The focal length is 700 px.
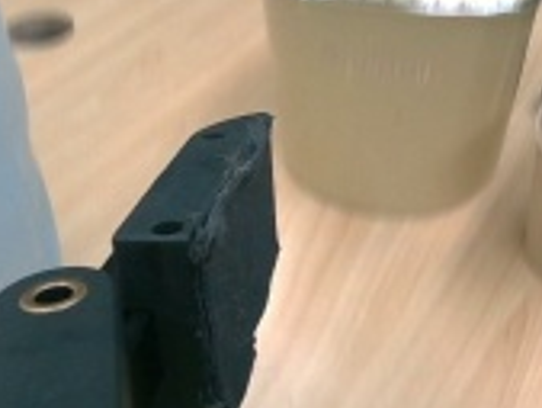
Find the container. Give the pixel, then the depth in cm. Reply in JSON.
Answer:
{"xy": [399, 75], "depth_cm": 31.6}

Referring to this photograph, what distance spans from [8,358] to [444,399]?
25.6cm

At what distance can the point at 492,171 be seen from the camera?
15.17 inches

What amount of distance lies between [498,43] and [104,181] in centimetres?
23.0

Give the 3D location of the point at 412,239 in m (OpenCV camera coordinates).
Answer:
(0.076, 0.019, 0.366)

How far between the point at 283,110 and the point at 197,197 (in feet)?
0.98

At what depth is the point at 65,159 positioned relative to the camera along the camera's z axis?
42.9cm

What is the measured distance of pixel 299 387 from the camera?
0.31 m

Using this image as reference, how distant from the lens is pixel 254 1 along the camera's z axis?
1.863ft

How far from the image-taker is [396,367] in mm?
309

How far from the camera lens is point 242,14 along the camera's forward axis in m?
0.55

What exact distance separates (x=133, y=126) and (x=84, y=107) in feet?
0.13

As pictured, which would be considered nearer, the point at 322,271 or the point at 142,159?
the point at 322,271

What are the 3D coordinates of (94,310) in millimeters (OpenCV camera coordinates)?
(-17, 10, 74)

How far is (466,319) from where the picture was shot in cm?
32.4

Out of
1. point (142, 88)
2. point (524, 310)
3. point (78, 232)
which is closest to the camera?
point (524, 310)

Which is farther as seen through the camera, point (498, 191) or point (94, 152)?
point (94, 152)

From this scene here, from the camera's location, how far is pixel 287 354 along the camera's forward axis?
0.32 m
